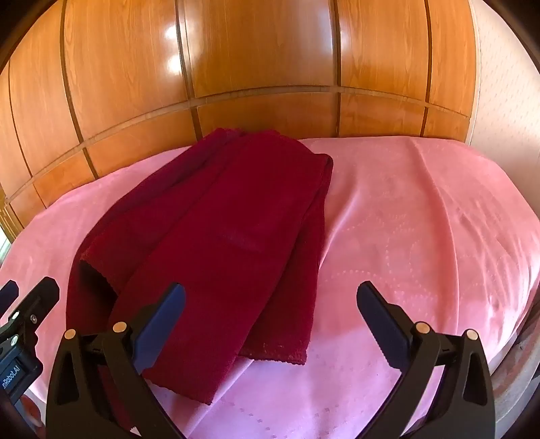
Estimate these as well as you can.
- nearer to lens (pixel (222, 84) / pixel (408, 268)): pixel (408, 268)
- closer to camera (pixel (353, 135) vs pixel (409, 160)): pixel (409, 160)
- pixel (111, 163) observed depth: 0.49 meters
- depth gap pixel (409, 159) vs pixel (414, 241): 0.13 meters
